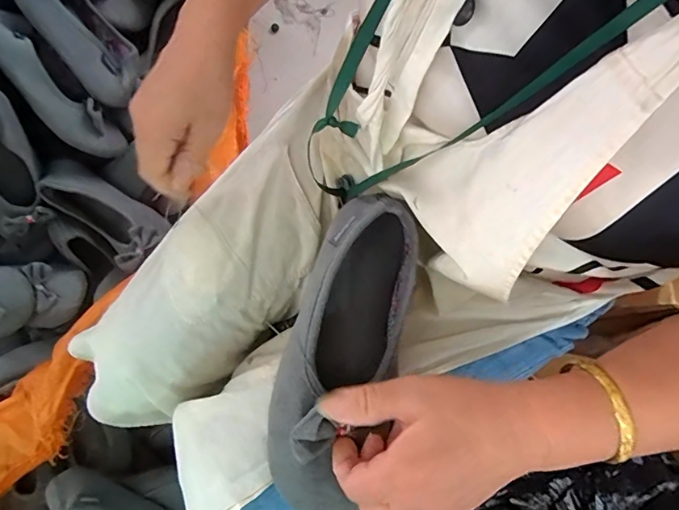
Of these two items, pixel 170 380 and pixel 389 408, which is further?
pixel 170 380

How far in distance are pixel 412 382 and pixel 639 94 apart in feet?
0.598

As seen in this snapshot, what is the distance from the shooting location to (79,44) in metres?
0.609

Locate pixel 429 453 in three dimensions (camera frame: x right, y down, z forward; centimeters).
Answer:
(5.0, 11.3, 26.8)

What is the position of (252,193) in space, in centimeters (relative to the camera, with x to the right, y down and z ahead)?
(-8.4, -5.8, 43.1)

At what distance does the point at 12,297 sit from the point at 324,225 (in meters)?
0.521

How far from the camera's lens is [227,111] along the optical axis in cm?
35.9

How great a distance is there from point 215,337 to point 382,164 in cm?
21.9

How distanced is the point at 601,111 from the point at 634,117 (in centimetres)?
1.2

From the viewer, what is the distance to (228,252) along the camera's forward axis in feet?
1.355

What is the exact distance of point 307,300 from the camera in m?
0.344

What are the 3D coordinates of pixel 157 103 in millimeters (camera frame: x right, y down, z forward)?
(-132, -109, 322)

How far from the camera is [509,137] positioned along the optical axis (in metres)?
0.236

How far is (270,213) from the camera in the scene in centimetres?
42.9

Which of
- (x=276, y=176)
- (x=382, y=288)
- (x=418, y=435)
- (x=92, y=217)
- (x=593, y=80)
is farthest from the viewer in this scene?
(x=92, y=217)

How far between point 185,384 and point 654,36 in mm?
408

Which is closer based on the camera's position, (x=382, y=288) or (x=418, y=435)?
(x=418, y=435)

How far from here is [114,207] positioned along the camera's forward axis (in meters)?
0.657

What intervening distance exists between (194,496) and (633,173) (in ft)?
1.177

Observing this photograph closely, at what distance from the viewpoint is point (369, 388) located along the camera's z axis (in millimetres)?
287

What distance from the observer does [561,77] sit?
0.206 m

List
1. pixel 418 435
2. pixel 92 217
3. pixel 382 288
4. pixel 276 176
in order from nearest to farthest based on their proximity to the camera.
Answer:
pixel 418 435 < pixel 382 288 < pixel 276 176 < pixel 92 217

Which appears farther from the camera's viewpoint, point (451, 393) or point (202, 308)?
point (202, 308)
